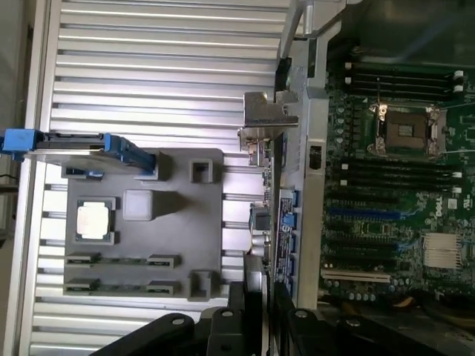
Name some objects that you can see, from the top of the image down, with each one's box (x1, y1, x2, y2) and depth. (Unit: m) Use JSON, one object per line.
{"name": "green motherboard", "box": [320, 63, 475, 302], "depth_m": 0.390}
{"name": "gray plastic tray", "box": [64, 149, 223, 300], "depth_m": 0.408}
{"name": "white plastic cube", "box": [122, 190, 154, 221], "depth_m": 0.270}

